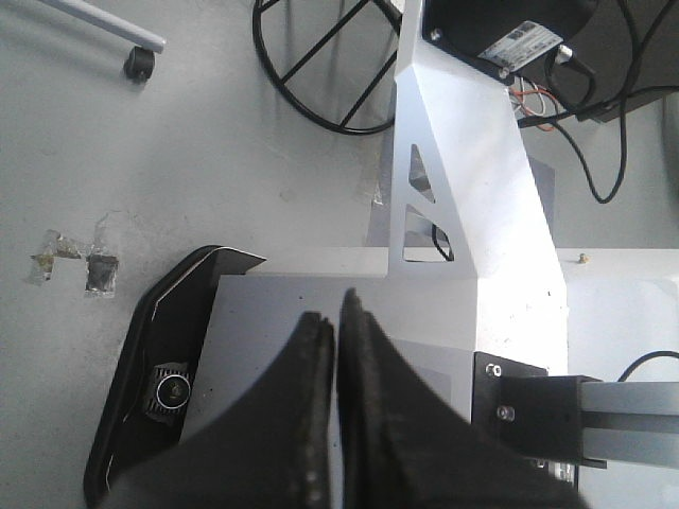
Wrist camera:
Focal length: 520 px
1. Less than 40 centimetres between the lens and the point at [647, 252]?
no
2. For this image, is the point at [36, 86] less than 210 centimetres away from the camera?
yes
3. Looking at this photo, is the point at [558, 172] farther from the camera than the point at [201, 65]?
yes
